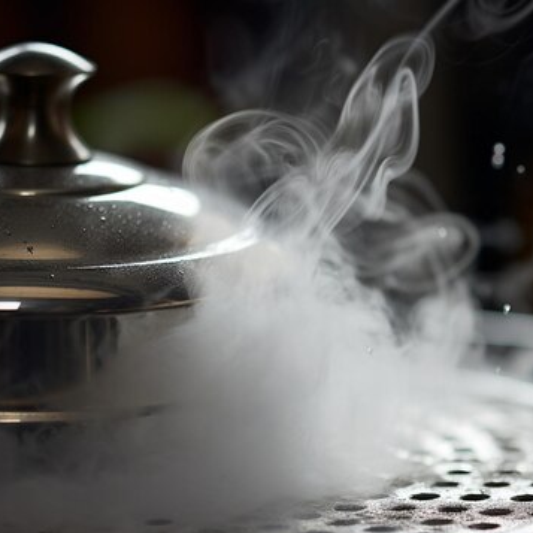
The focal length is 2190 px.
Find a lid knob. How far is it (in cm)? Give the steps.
Location: (33, 105)
Opposite edges: (32, 164), (36, 44)
Apparent size = √((36 - 32)² + (164 - 44)²) = 120 px
True size ≈ 3.9 cm
Distance = focal length · true size / apparent size = 2190 · 3.9 / 120 = 71.2 cm
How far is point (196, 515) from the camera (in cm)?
66.5
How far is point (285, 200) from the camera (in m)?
0.740
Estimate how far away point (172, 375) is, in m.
0.673
